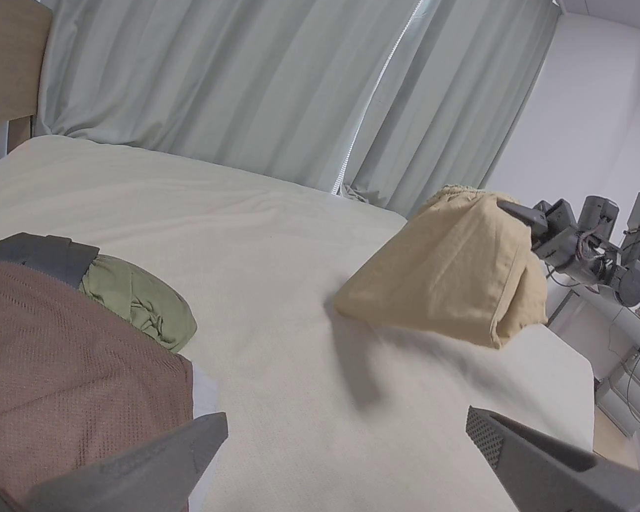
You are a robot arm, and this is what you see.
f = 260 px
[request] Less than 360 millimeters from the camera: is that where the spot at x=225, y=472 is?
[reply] Yep.
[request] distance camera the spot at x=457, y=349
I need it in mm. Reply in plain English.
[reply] About 429 millimeters from the camera.
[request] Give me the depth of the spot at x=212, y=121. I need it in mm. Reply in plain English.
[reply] 1000 millimeters, roughly.
